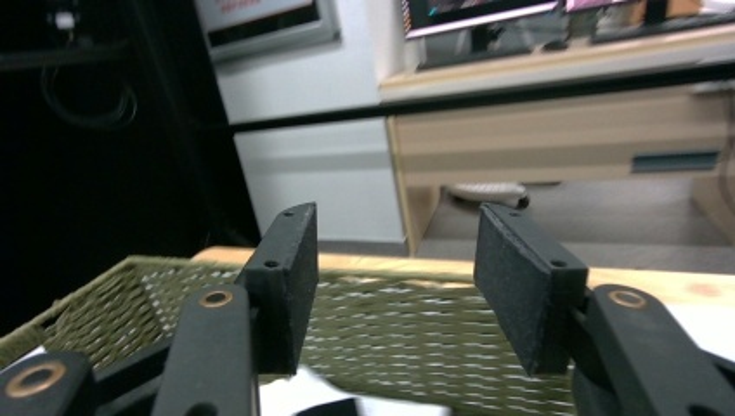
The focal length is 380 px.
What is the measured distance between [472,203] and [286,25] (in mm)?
1227

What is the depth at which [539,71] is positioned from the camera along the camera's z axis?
3.900 ft

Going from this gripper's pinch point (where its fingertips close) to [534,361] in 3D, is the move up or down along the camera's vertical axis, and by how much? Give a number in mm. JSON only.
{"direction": "down", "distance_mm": 25}

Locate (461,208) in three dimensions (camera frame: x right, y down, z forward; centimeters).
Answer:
(49.4, 0.7, 195.9)

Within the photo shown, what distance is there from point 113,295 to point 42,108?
3.824 ft

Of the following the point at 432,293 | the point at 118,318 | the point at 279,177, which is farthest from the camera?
the point at 279,177

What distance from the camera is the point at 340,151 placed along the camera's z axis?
152.6 cm

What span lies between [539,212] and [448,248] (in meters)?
0.56

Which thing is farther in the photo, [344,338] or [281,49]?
[281,49]

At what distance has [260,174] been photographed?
1722 millimetres

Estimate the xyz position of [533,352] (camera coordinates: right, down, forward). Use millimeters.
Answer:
(34, 29, 76)

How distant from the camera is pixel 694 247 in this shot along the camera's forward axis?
138.1cm

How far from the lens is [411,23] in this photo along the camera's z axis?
5.286 ft

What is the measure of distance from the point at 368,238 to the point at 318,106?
607 mm

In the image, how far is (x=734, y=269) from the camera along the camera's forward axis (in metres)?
1.24

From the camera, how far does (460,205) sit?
199.2 cm

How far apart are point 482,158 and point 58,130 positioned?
1.41 meters

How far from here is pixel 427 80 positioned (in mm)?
1327

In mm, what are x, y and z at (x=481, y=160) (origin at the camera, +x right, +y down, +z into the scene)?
(423, -175, 1396)

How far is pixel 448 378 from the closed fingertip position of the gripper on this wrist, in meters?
0.20

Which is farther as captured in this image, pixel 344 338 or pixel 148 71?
pixel 148 71

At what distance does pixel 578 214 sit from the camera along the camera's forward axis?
1.76 m

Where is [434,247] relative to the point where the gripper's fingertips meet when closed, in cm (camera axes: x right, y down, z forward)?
(29.0, 16.9, 156.4)

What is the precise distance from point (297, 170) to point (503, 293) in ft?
5.26

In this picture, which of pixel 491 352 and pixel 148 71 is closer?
pixel 491 352

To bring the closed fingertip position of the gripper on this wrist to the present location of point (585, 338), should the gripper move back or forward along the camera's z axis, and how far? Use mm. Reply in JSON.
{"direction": "back", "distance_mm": 46}

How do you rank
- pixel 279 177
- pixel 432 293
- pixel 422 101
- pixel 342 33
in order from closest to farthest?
pixel 432 293
pixel 422 101
pixel 342 33
pixel 279 177
